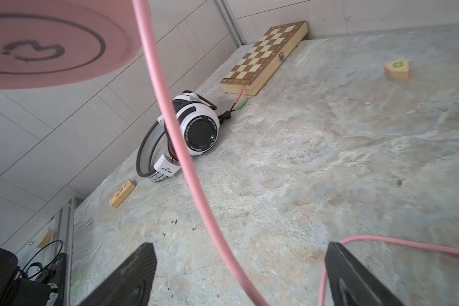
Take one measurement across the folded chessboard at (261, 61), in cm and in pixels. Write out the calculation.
Physical size ≈ 25.3 cm
Opposite edges: (234, 92), (300, 20)
Size in the image = √((300 - 234)² + (92 - 20)²) = 98 px
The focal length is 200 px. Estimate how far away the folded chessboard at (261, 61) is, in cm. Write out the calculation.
Distance = focal length · physical size / size in the image = 200 · 25.3 / 98 = 51.6 cm
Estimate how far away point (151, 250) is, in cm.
8.9
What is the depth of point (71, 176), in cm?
60.1
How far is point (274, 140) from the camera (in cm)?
35.2
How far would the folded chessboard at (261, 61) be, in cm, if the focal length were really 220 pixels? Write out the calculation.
Distance = focal length · physical size / size in the image = 220 · 25.3 / 98 = 56.8 cm
